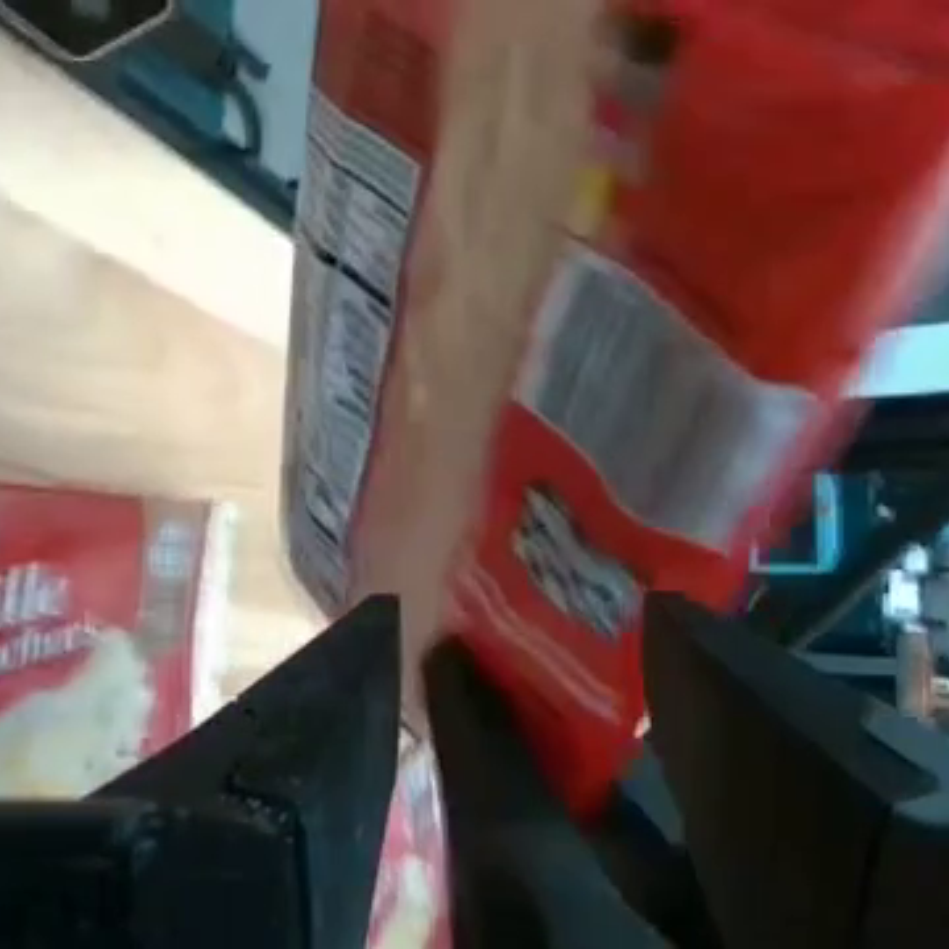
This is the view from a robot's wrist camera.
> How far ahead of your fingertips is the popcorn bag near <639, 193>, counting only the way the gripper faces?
about 19 mm
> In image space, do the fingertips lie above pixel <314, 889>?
yes
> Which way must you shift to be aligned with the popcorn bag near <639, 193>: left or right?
right
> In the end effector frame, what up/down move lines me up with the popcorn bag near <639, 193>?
up: 52 mm
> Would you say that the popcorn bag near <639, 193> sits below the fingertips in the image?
no
